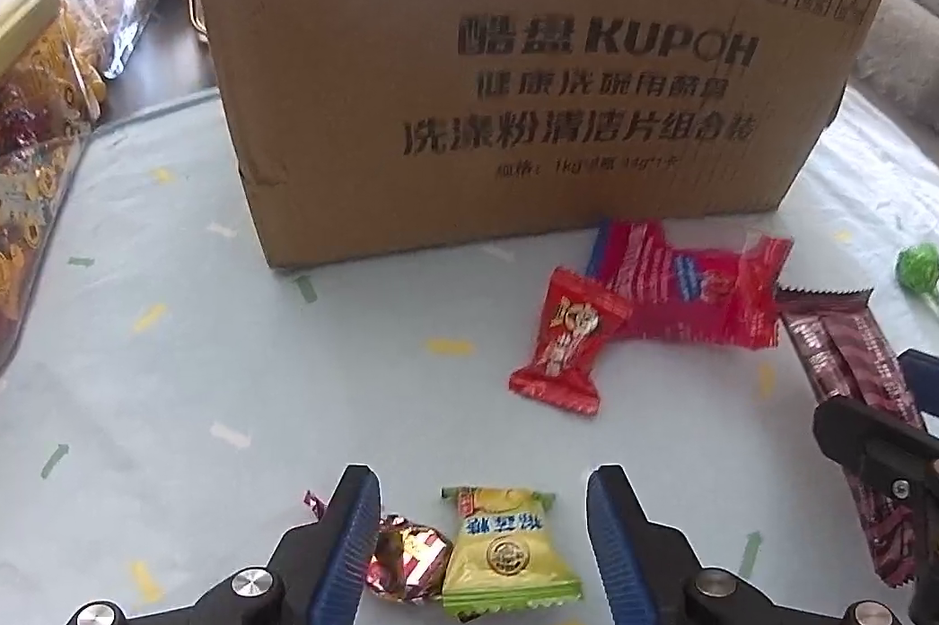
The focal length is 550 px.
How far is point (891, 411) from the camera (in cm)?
13.0
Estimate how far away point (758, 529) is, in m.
0.147
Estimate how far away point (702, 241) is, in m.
0.220
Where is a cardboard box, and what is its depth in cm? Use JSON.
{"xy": [512, 30], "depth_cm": 13.6}
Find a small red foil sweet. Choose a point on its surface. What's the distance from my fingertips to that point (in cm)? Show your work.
Where the fingertips would meet: at (481, 483), depth ≈ 13.1 cm
Small red foil sweet: at (581, 314), depth ≈ 17.0 cm
Ahead = object depth − fingertip depth = 17.0 − 13.1 = 3.9 cm
Right of the fingertips ≈ 3.1 cm
Down from the fingertips ≈ -4.3 cm
Straight-line distance = √(ahead² + right² + down²) = √(3.9² + 3.1² + (-4.3)²) = 6.6 cm
